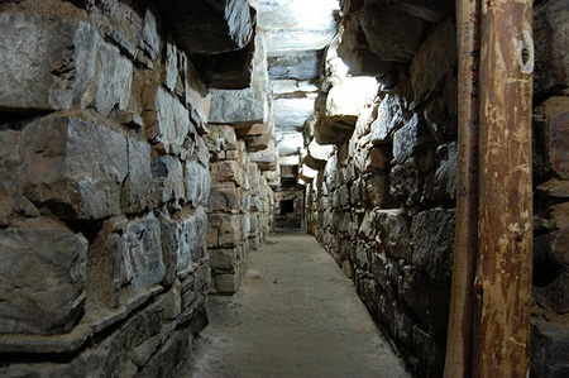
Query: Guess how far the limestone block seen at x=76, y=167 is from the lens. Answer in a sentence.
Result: The z-distance from the camera to the limestone block seen at x=76, y=167 is 118.0cm.
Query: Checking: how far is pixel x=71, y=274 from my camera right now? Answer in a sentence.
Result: The camera is separated from pixel x=71, y=274 by 115.5cm.
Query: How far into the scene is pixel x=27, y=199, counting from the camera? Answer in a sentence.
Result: The scene depth at pixel x=27, y=199 is 116.0cm.
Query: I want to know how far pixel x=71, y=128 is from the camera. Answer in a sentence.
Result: The camera's distance to pixel x=71, y=128 comes out to 116.6cm.
